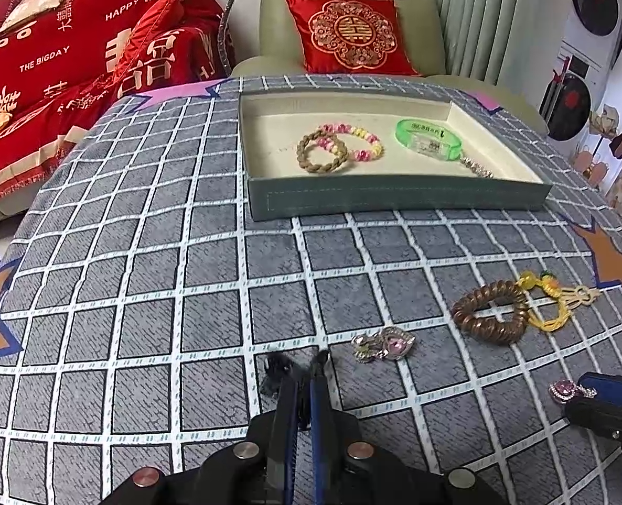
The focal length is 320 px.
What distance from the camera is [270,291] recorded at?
0.605ft

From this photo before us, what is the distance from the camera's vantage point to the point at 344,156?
27.0cm

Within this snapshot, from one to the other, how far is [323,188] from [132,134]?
28.4 cm

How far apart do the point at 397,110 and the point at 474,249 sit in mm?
254

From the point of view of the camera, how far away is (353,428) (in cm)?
8.5

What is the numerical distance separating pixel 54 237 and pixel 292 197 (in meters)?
0.206

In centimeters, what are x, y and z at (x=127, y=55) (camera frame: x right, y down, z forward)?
(-59.8, -69.5, 81.3)

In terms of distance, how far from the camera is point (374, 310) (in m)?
0.179

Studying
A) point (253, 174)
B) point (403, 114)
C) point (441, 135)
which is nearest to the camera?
point (253, 174)

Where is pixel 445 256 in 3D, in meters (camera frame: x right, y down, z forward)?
(0.093, 0.001, 0.212)

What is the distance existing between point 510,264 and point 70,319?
0.311 m

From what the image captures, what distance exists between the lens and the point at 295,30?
3.197 feet

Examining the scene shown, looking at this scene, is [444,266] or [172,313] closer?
[172,313]

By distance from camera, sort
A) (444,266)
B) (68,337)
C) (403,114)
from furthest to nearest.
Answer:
(403,114), (444,266), (68,337)

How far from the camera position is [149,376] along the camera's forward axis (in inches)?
5.59

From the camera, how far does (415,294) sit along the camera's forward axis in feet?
0.621

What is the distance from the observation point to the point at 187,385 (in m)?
0.141

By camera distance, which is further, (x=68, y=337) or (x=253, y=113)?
(x=253, y=113)

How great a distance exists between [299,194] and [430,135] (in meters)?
0.232

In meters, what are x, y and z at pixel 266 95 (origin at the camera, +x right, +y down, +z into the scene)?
(-0.051, -0.188, 0.350)

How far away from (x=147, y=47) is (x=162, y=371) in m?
0.939

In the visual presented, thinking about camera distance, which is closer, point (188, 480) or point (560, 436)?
point (188, 480)

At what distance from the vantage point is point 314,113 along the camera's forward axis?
0.377 meters
